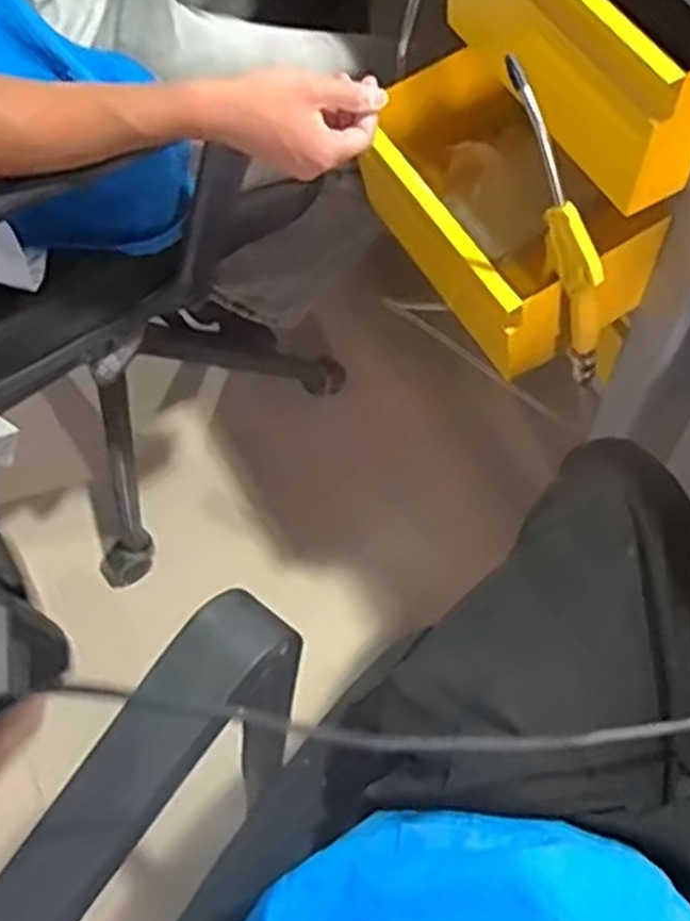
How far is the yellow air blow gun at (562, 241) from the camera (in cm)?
65.2
